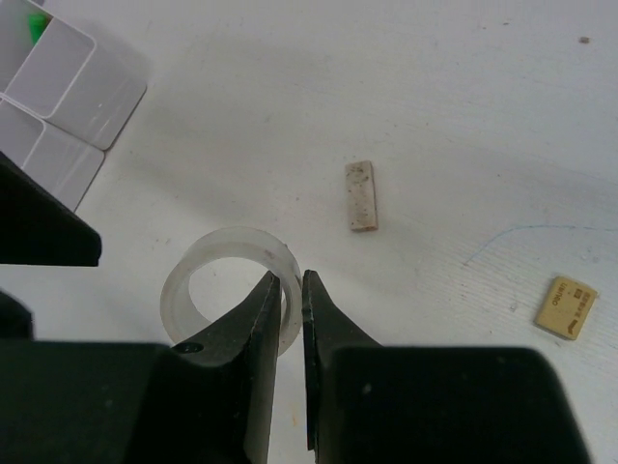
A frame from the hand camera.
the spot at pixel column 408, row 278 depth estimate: 27.3 cm.
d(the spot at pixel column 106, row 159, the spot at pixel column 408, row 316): 37.3 cm.
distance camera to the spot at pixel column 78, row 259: 16.4 cm.
